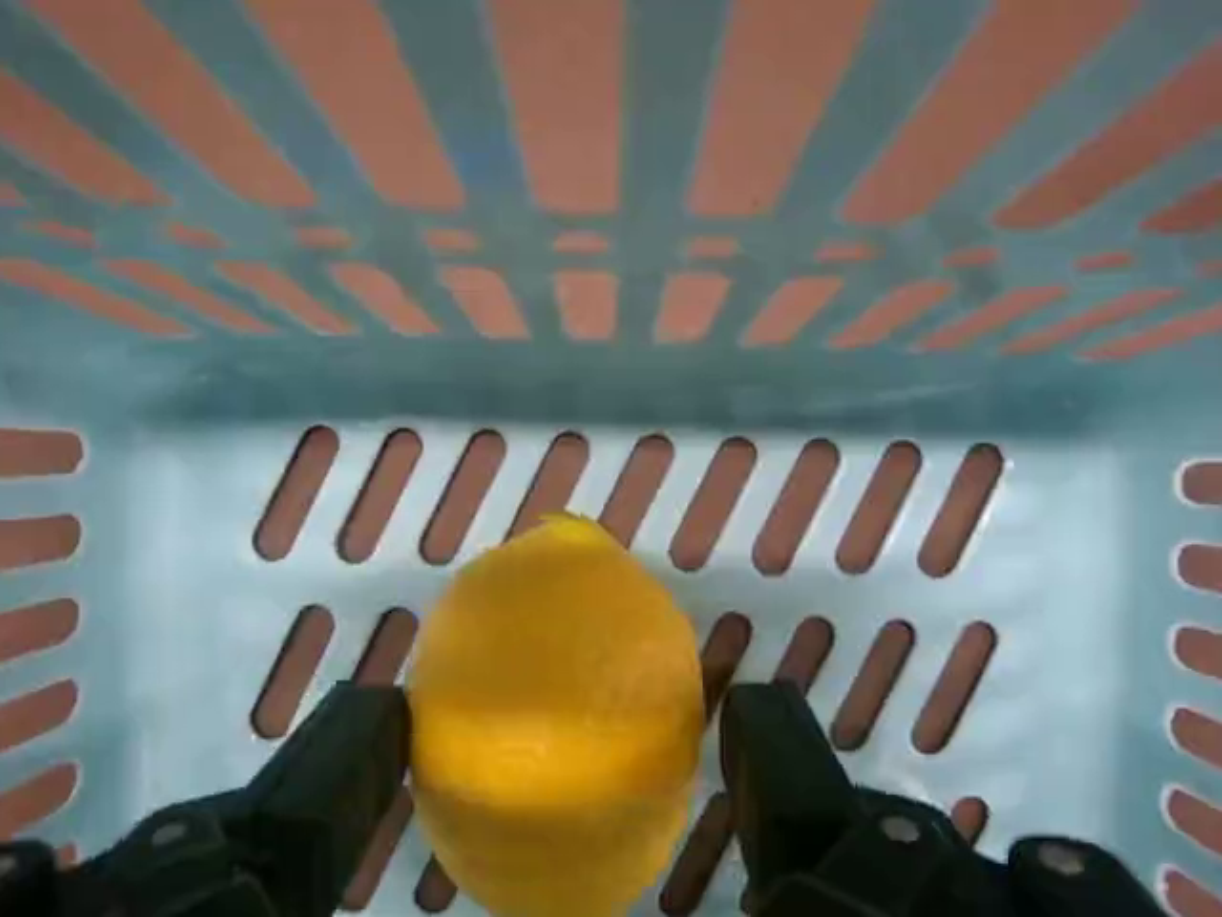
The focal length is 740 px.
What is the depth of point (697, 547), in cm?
19.5
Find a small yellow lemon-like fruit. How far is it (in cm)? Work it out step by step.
Location: (558, 705)
Edge pixels: (413, 716), (703, 716)
Size in the image = 703 - 413 = 290 px
Physical size ≈ 5.6 cm
Depth = focal length × physical size / size in the image = 740 × 5.6 / 290 = 14.3 cm
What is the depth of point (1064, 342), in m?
0.159
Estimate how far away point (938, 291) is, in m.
0.126
